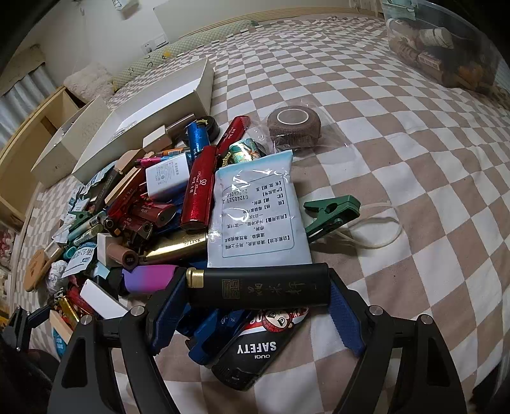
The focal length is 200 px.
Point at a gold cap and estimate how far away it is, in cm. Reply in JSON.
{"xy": [196, 278], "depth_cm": 10.2}
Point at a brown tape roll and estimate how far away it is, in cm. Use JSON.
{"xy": [294, 122], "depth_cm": 15.6}
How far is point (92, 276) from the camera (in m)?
0.150
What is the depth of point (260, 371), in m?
0.088
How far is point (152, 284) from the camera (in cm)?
12.3
